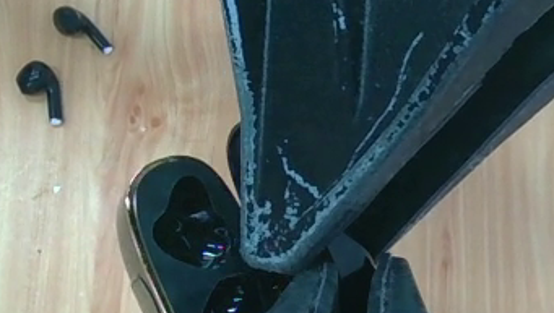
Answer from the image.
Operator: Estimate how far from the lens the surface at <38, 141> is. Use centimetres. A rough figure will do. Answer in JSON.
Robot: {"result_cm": 36}
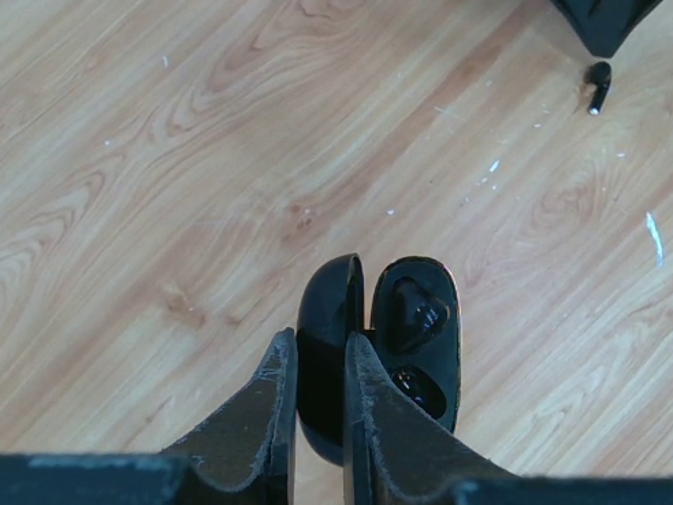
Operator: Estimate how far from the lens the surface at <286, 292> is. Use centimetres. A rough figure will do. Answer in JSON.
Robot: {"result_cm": 36}
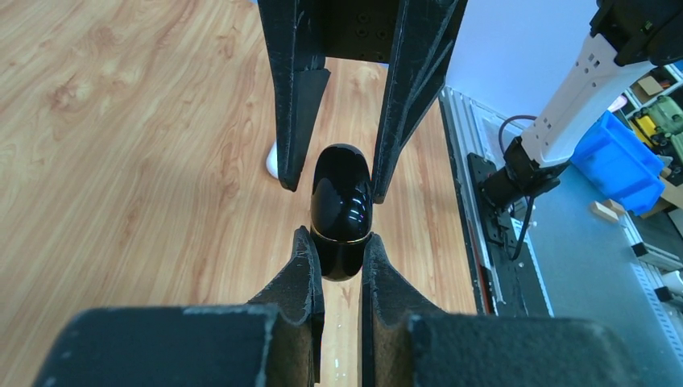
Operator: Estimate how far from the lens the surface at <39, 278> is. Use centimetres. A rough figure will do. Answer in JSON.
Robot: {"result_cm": 28}
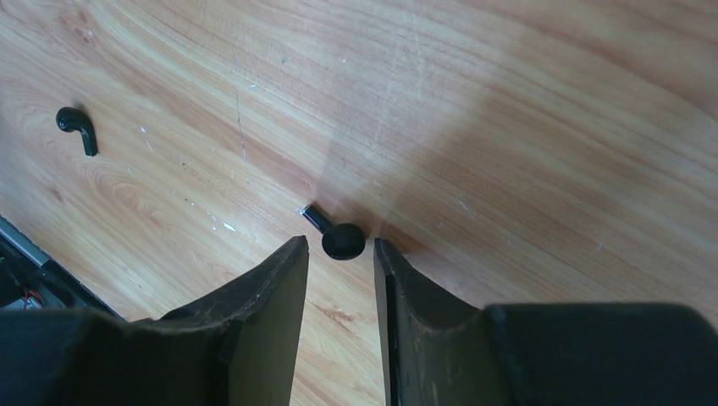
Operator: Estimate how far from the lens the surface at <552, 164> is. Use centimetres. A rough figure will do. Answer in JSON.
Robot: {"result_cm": 11}
